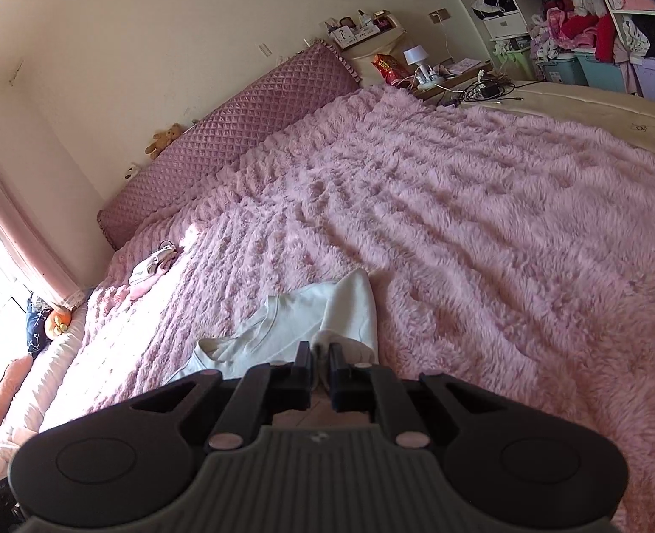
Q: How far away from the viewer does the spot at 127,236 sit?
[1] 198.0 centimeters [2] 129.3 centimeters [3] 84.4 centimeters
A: [1] 198.0 centimeters
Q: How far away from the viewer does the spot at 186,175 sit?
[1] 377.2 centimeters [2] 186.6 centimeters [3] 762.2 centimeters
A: [2] 186.6 centimeters
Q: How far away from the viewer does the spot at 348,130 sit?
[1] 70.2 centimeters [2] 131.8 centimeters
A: [2] 131.8 centimeters
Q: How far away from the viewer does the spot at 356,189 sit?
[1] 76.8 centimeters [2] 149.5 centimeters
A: [1] 76.8 centimeters
